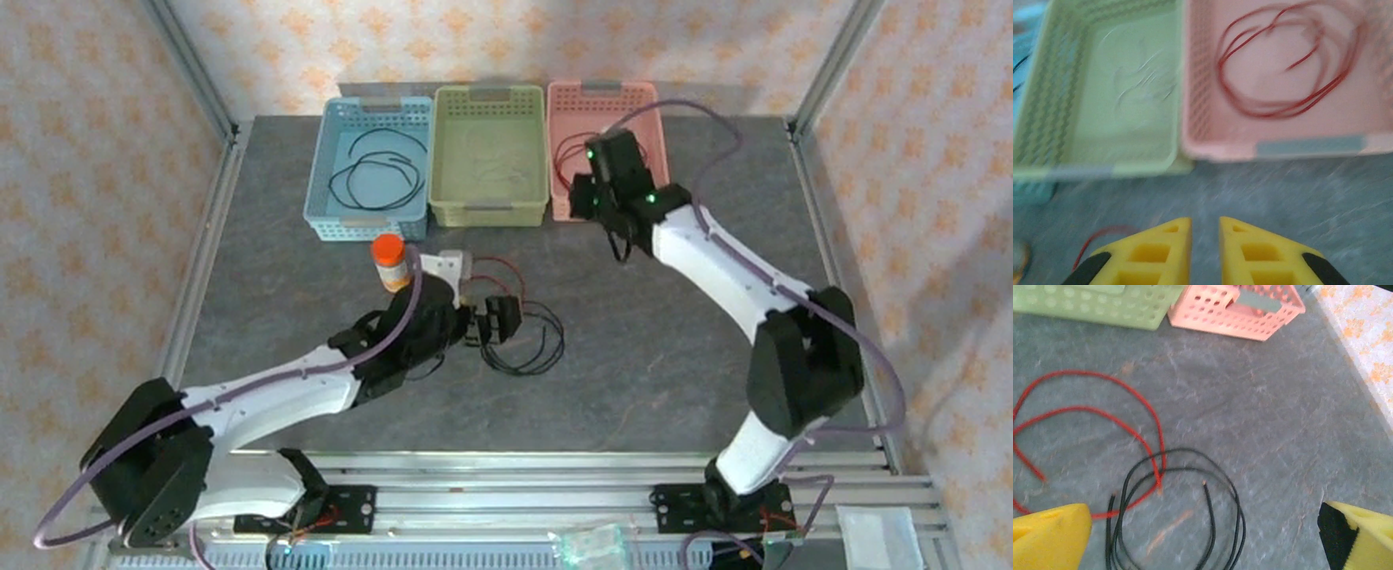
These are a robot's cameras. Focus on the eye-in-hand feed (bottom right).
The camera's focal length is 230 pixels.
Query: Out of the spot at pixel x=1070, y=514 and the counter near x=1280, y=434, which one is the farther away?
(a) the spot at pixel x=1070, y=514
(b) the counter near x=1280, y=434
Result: b
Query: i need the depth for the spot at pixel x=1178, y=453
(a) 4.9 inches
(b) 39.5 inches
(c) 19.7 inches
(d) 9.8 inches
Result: d
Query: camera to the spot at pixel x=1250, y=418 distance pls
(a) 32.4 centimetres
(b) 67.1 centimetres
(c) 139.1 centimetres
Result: a
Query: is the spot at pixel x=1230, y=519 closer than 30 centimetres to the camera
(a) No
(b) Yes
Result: b
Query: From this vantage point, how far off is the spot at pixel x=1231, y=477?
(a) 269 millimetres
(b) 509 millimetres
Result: a
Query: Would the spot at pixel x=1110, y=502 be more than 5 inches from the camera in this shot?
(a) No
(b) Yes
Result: b
